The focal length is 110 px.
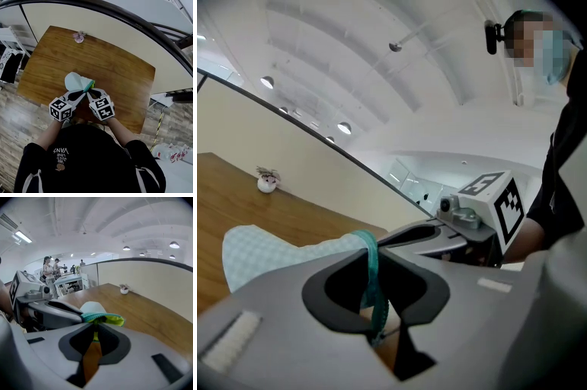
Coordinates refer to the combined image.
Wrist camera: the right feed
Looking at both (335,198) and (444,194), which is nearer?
(335,198)

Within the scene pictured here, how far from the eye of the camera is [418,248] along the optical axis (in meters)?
0.110

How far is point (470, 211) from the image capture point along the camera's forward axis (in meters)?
0.119

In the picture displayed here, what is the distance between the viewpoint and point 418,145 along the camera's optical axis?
8.982 ft

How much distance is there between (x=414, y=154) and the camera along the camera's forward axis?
9.725ft

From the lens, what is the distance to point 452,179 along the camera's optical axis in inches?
155.14

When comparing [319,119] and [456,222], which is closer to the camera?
[456,222]

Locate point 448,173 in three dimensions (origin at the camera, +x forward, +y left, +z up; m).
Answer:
(4.039, -2.085, 0.752)

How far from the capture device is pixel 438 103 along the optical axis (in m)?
2.538

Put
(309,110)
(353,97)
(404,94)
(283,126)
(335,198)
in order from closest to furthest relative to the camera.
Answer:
(283,126) < (335,198) < (404,94) < (353,97) < (309,110)

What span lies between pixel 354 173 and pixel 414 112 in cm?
371.2

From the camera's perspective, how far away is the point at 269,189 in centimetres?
23.8

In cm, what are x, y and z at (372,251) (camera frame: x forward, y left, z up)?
(10.6, 1.9, -5.7)

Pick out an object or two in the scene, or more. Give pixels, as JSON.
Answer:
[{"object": "pouch", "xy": [262, 248]}]

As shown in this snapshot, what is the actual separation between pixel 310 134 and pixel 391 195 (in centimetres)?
53.9

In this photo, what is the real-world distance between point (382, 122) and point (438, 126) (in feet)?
8.093

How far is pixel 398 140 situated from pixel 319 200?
3376 millimetres

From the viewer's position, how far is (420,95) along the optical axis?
2.605 meters
